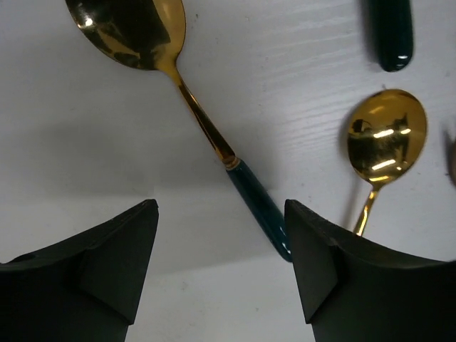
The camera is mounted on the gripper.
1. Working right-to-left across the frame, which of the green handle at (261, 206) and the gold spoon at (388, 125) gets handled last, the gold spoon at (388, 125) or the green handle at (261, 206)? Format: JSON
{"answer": "the green handle"}
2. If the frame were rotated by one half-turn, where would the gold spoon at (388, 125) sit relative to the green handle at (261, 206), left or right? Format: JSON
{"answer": "left"}
